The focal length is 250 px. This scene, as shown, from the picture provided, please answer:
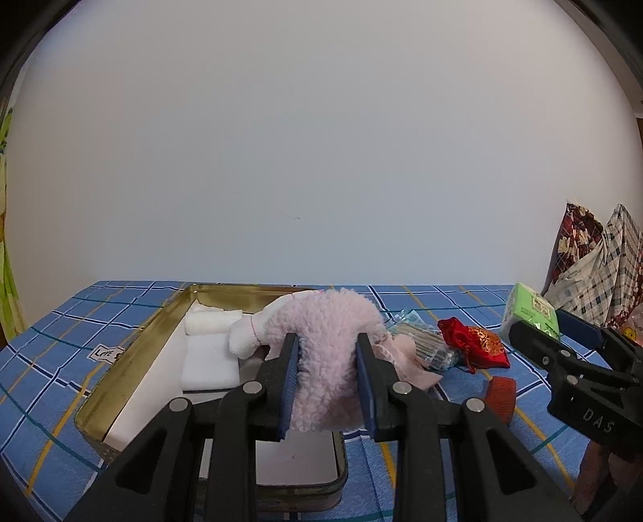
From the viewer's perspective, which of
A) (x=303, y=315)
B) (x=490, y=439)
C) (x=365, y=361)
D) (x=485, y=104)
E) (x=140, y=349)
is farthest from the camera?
(x=485, y=104)

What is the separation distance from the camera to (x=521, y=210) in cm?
48.5

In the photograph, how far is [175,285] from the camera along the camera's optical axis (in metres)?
0.459

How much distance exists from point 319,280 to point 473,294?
35.2 centimetres

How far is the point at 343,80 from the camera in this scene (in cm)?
37.0

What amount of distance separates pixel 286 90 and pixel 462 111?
0.376 m

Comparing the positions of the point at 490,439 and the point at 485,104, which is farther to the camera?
the point at 485,104

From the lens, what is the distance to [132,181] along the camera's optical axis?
1.299ft

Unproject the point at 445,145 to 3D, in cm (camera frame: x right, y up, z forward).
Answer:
(25.7, 27.4, 42.3)

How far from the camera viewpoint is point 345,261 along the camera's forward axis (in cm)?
50.0

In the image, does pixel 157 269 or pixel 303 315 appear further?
pixel 157 269

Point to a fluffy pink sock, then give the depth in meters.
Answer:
(330, 341), 0.111 meters

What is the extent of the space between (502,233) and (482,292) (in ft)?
0.562

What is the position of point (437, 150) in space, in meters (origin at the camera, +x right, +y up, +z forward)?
(0.239, 0.261, 0.428)

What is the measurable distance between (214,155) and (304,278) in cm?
31.1

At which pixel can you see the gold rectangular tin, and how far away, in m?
(121, 361), 0.159 m

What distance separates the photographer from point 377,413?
67 millimetres

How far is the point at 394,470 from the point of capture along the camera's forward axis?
0.450 feet

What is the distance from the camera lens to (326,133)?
41.0cm
